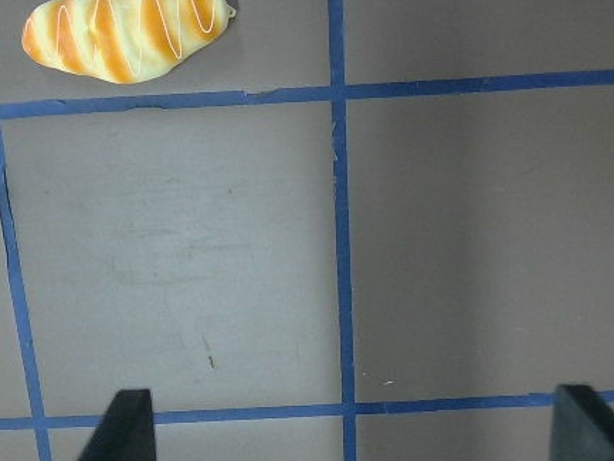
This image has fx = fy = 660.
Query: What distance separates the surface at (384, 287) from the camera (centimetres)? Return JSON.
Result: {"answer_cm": 48.8}
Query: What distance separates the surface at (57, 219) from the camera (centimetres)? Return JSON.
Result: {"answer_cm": 47.7}
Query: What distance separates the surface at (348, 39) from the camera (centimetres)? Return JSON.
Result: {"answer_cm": 44.6}
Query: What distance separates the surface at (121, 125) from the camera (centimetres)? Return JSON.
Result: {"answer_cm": 46.1}
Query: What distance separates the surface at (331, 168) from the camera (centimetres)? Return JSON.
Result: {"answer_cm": 46.7}
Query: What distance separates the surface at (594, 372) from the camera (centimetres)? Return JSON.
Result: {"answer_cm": 50.3}
